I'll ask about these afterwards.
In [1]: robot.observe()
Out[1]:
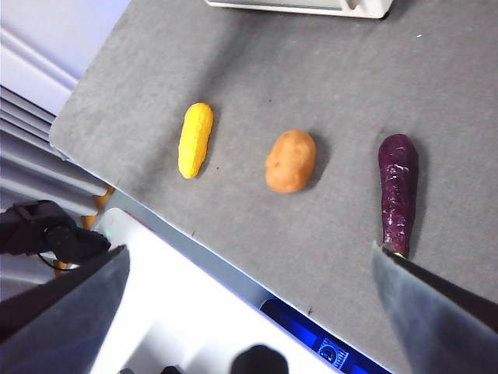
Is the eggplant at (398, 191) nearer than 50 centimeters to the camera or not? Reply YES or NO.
YES
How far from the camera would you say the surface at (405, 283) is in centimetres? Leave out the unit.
11.0
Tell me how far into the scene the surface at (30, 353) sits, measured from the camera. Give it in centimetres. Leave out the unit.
7.8
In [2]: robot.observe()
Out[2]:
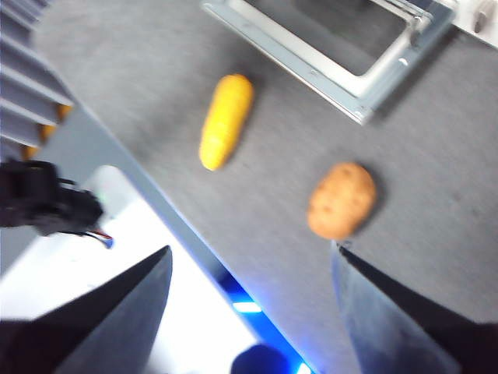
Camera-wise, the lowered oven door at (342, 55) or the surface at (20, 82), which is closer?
lowered oven door at (342, 55)
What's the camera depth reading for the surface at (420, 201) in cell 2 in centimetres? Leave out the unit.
40.5
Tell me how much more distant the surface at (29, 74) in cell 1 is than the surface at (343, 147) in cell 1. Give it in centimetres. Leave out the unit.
83.8
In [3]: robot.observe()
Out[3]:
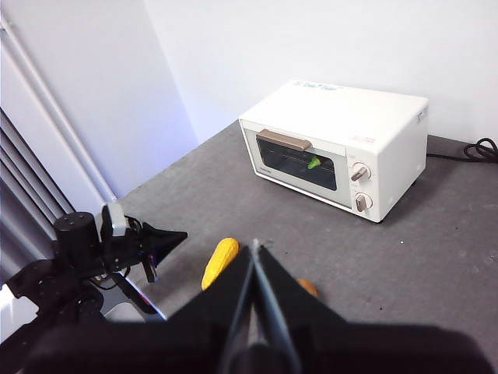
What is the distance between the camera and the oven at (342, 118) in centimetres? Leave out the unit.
71.2
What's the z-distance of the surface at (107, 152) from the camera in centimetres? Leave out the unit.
159.5
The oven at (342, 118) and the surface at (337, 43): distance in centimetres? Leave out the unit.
32.4
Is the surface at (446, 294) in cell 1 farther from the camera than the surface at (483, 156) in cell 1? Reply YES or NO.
NO
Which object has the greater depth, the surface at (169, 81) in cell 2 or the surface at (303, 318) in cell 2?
surface at (169, 81) in cell 2
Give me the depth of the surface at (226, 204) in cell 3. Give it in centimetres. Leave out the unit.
90.4
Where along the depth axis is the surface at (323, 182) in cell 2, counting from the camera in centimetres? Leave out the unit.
40.2
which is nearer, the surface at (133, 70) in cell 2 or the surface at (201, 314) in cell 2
surface at (201, 314) in cell 2
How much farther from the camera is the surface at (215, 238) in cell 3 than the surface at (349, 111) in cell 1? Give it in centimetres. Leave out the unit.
32.1
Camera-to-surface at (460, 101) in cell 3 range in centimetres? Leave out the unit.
81.4
